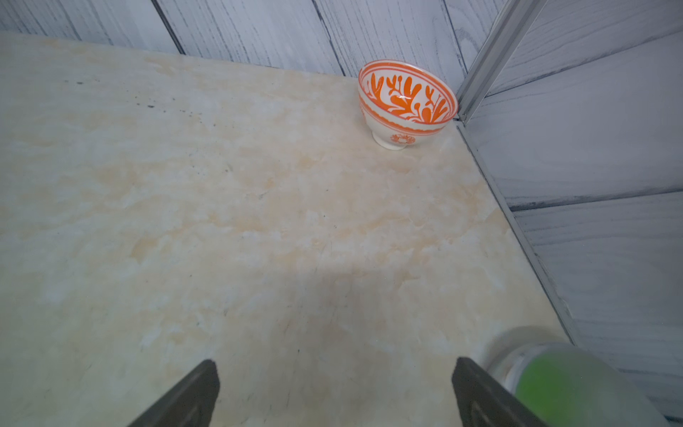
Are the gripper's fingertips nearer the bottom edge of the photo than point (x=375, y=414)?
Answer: No.
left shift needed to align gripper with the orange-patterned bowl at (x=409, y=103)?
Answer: No
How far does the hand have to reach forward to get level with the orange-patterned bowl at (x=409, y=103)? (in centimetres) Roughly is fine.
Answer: 28 centimetres from the fingertips.
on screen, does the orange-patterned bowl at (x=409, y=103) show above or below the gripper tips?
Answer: In the photo, the orange-patterned bowl at (x=409, y=103) is above the gripper tips.
